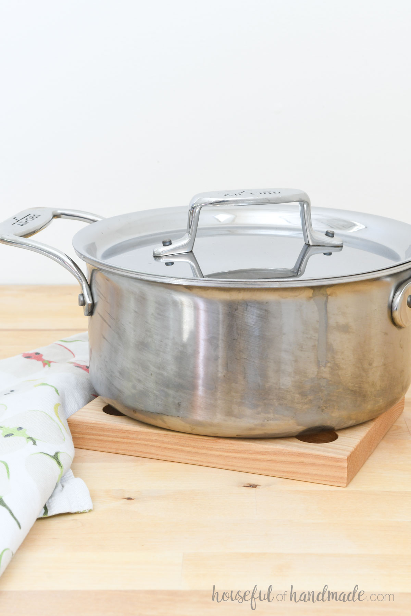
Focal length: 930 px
<question>Let me know the depth of the wooden trivet at [236, 449]. I need it in metres. A rough figure will do.</question>
<answer>~0.67 metres</answer>
<question>Report the depth value at the looped metal handle at [245, 201]. I need it in metres. A rough figure will do.</question>
<answer>~0.67 metres</answer>
<question>Depth estimate for the drilled hole in trivet at [319, 437], please. I need it in metres. A rough figure will do.</question>
<answer>~0.69 metres</answer>
<question>What depth would a depth sensor at the camera report for the spot at pixel [151, 223] in metres? A rough figure will do.</question>
<answer>~0.78 metres</answer>
<question>how far away is the spot at pixel [294, 502] from the camera in this shot
I need it in metres. A rough figure will do.</question>
<answer>~0.64 metres</answer>
<question>Find the depth of the spot at pixel [281, 411]. I need it in metres. A rough figure will do.</question>
<answer>~0.64 metres</answer>
<question>what is distance of the spot at pixel [55, 458] to the camera
I need it in metres. A rough figure will do.</question>
<answer>~0.66 metres</answer>
